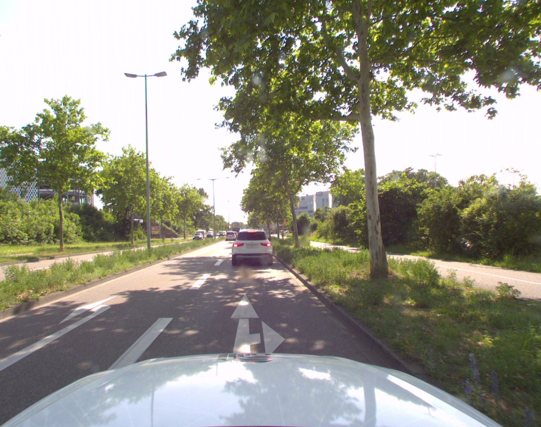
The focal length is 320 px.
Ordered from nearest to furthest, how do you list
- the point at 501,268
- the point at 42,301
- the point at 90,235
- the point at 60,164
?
the point at 42,301 < the point at 501,268 < the point at 60,164 < the point at 90,235

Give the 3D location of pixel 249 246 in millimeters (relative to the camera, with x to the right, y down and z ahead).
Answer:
(-976, 1391, 13448)

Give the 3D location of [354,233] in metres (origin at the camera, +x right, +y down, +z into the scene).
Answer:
(8.15, 2.04, 33.06)

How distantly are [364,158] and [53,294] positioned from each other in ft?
28.9

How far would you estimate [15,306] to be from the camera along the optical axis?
5651 mm

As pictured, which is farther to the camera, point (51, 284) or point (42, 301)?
point (51, 284)

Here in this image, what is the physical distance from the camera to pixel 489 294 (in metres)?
7.26

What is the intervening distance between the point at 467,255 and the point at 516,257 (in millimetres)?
2136

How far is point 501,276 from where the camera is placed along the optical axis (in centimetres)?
1041

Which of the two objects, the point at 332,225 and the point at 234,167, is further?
the point at 332,225

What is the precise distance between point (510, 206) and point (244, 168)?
1656 cm

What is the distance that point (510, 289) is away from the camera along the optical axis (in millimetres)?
8070

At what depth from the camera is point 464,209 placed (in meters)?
18.3

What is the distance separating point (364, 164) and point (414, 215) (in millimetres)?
16219

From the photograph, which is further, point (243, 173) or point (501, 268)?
point (243, 173)

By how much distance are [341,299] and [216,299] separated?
8.80 ft

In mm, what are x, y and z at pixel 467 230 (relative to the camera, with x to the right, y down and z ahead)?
(9117, 805, 16101)

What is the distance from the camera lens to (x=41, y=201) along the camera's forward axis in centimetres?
4774

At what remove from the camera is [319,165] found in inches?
971

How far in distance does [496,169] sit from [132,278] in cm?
1561

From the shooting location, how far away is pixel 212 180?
51.6 m

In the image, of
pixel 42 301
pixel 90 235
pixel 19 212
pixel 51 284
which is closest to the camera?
pixel 42 301

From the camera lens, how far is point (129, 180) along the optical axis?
3662 centimetres
